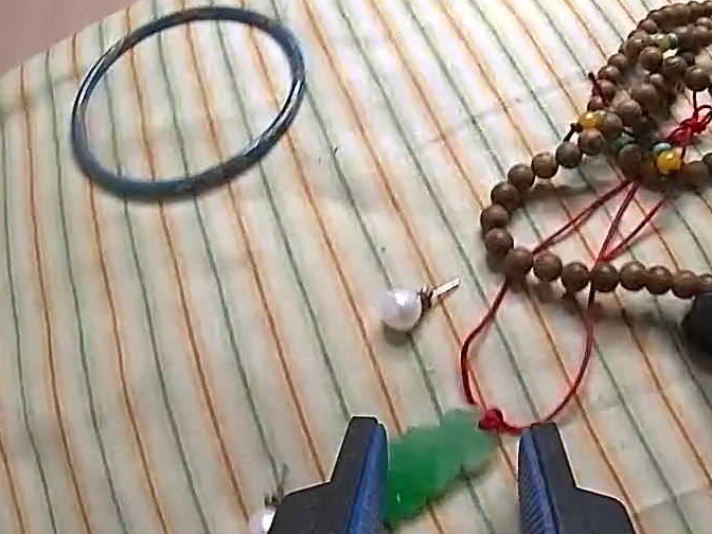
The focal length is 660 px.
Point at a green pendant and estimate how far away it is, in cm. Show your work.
Location: (431, 459)
Opposite edges: (405, 432), (449, 491)
Apparent size = √((449 − 405)² + (491 − 432)²) = 74 px
Actual size ≈ 1.5 cm
Depth = focal length × actual size ÷ apparent size = 660 × 1.5 ÷ 74 = 13.4 cm
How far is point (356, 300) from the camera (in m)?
0.145
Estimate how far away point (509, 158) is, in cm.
16.4
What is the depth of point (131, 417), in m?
0.130
